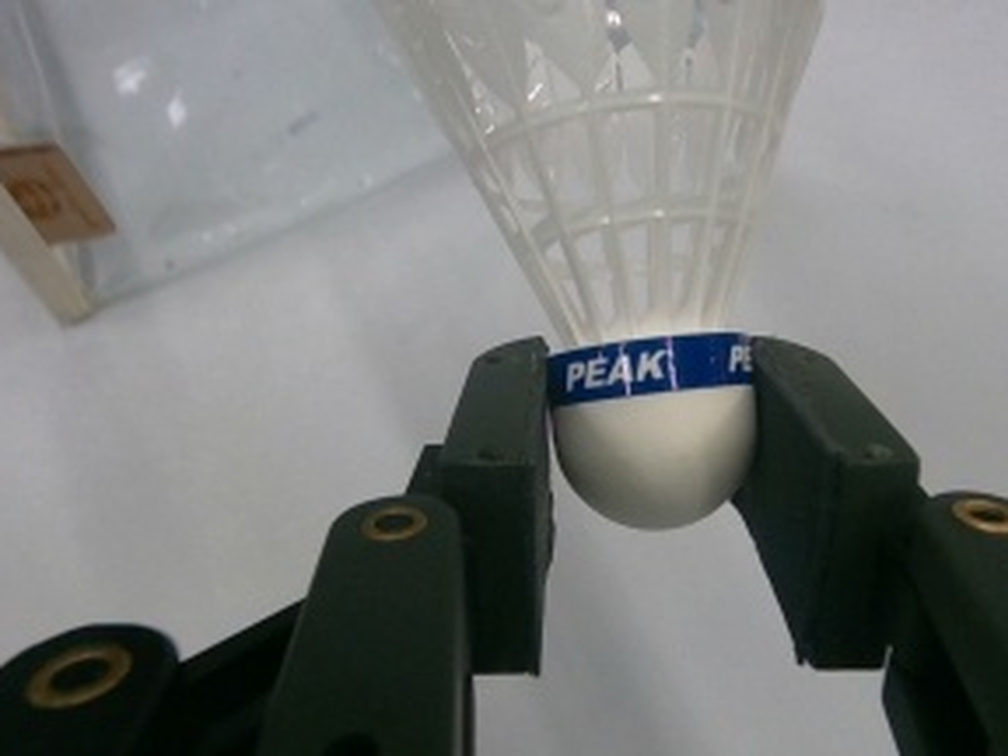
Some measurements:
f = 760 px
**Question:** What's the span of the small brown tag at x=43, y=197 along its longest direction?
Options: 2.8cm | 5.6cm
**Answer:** 2.8cm

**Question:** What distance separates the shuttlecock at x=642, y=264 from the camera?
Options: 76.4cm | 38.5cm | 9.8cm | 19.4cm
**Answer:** 9.8cm

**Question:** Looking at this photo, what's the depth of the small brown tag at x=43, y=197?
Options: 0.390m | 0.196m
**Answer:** 0.196m

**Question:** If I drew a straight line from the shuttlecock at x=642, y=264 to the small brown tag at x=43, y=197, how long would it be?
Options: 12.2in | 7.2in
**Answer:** 7.2in

